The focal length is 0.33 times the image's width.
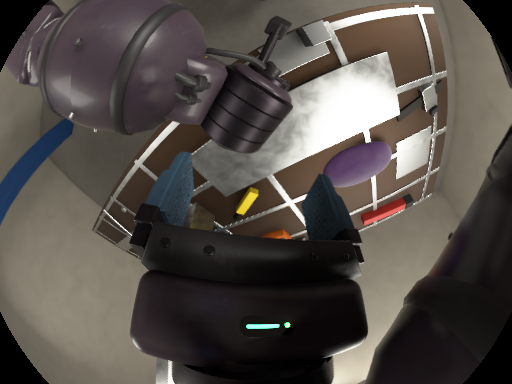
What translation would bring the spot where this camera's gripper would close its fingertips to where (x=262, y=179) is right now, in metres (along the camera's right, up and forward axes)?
(0.026, 0.038, 0.496)

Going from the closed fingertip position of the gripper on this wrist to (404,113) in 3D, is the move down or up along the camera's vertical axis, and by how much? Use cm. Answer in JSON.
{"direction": "up", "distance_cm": 26.3}

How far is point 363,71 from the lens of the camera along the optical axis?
0.313 meters

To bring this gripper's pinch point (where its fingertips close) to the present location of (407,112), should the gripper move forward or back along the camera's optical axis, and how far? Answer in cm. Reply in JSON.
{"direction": "forward", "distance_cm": 24.7}

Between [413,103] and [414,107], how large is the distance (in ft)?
0.059

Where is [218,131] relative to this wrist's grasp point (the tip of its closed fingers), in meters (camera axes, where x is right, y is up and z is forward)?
(-0.028, 0.040, -0.002)

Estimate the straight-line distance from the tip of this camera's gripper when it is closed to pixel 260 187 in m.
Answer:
0.526

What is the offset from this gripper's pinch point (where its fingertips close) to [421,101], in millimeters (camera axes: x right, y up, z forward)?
(589, 313, 203)

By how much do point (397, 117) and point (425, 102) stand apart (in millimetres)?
146

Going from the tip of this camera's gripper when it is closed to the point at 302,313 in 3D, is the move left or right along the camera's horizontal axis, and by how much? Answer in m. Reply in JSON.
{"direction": "right", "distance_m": 0.018}

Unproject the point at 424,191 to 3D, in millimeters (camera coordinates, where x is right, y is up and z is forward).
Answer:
(1014, 3, 666)

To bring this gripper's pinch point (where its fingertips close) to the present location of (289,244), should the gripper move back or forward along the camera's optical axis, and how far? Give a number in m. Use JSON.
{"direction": "back", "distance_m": 0.063}

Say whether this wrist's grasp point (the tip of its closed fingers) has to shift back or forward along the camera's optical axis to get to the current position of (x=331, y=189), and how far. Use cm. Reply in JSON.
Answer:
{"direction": "back", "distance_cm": 1.8}

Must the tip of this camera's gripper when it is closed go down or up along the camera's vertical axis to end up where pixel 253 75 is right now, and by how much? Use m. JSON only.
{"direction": "up", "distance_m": 0.077}

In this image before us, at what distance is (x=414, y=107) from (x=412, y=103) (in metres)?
0.021

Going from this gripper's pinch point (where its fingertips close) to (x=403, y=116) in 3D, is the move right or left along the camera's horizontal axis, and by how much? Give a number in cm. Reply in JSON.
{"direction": "right", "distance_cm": 51.5}

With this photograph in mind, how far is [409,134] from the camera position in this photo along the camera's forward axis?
0.448 meters

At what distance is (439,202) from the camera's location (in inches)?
68.49

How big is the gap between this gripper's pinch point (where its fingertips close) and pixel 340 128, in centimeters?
44.9

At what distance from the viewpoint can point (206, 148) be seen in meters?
0.504
